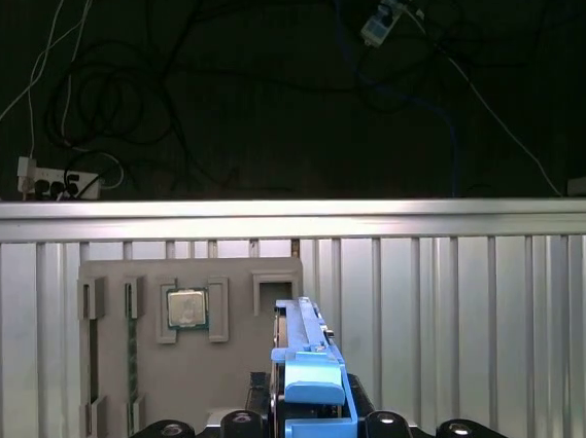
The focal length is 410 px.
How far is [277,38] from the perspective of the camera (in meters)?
1.227

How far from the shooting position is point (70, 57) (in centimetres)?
119.1

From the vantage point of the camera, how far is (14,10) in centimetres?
118.6

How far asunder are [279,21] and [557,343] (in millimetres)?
1130

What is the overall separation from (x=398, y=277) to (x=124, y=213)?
272mm

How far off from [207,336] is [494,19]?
136.7 centimetres

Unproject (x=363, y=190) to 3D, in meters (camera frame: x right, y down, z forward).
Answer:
(0.211, -0.085, 1.240)

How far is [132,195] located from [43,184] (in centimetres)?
25.7

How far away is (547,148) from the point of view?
1298 millimetres

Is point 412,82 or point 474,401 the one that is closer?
point 474,401

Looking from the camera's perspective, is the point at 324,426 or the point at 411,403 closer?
the point at 324,426

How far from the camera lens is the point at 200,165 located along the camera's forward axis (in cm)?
120.4

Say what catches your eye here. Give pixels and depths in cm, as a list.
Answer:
- grey fixture plate (191, 373): 37.6 cm
- processor chip (187, 309): 36.5 cm
- disk (305, 362): 13.1 cm
- ribbed aluminium table (471, 319): 40.9 cm

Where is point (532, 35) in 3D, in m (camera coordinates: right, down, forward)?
(0.754, -0.578, 1.298)

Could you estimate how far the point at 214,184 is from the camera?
1.204 m

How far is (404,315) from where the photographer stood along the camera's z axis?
15.86 inches

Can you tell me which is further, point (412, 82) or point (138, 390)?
point (412, 82)

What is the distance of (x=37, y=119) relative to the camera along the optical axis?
3.884 feet
